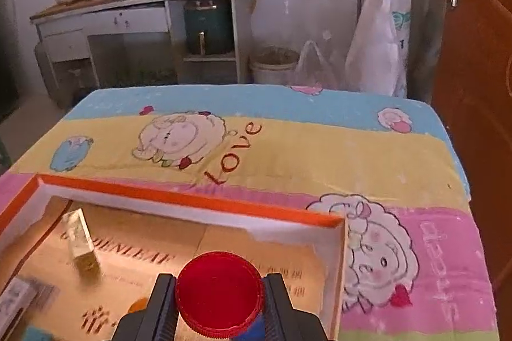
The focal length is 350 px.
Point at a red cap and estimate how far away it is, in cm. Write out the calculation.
Pixel: (217, 287)
Edge pixels: (219, 251), (219, 337)
Size in the image = 337 - 251 = 86 px
Actual size: about 3.0 cm
Depth = focal length * actual size / size in the image = 350 * 3.0 / 86 = 12.2 cm
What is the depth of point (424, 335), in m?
0.20
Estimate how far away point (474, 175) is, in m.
0.63
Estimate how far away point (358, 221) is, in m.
0.29
